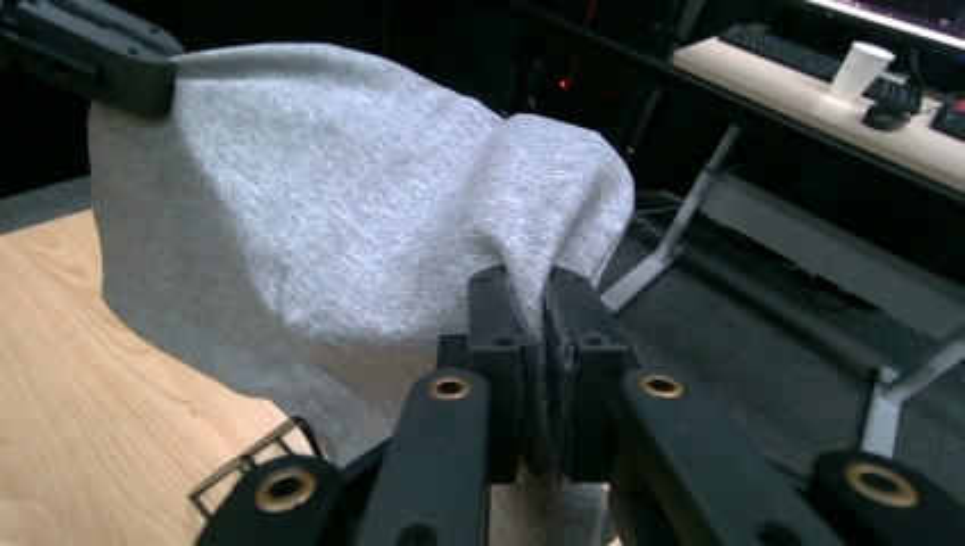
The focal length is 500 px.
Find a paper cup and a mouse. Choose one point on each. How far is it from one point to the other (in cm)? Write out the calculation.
Paper cup: pixel (859, 69), depth ≈ 94.2 cm
Mouse: pixel (881, 112), depth ≈ 90.0 cm
Difference in the image plane ≈ 9.7 cm
Depth difference = 94.2 - 90.0 = 4.2 cm
Total distance = sqrt(difference in the image plane^2 + depth difference^2) = sqrt(9.7^2 + 4.2^2) = 10.6 cm
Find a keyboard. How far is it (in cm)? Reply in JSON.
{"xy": [786, 53], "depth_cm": 110.5}
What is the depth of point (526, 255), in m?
0.113
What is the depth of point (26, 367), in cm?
37.2
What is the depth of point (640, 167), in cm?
199.8
